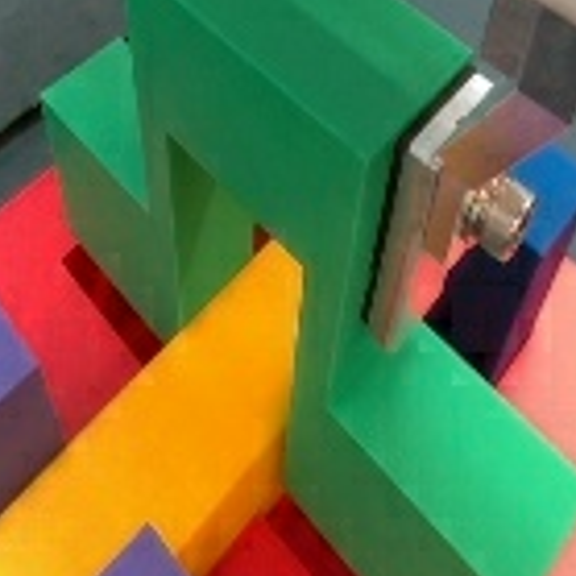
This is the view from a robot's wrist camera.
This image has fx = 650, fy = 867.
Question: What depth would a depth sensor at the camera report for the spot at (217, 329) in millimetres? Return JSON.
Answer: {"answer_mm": 186}

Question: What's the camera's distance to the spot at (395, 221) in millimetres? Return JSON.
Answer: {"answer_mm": 115}

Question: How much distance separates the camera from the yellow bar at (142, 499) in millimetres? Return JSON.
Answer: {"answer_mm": 159}

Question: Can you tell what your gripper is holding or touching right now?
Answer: No, it isn't clear from this view whether my gripper is holding or touching anything.

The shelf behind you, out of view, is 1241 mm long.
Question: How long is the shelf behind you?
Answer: 1241 mm

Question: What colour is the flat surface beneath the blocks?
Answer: Much of the surface beneath the blocks is red.

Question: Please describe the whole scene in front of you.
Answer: A large green arch-shaped piece stands over a red surface, with a yellow-orange bar reaching into it. A metal bracket with a bolt is next to the green piece on the right. Purple pieces show at the lower left, and there is a blue piece on the right.

